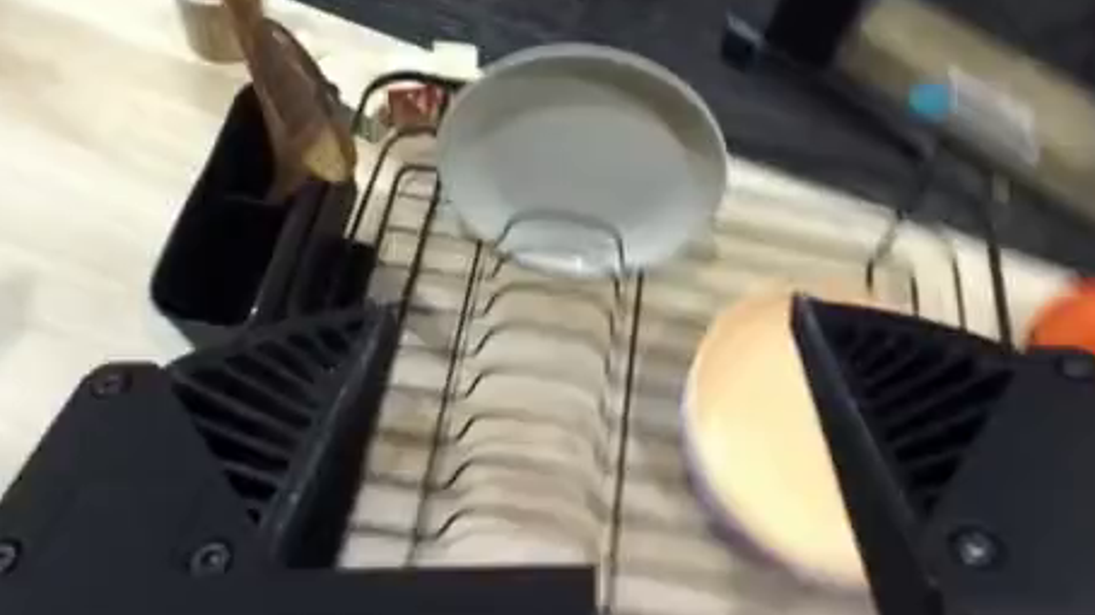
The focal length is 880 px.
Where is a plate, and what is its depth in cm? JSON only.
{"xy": [582, 157], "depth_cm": 54.5}
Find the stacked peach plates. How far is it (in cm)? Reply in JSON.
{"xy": [768, 428], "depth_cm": 51.2}
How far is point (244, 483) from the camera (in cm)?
12.9
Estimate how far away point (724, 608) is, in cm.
49.5
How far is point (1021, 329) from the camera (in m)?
0.63
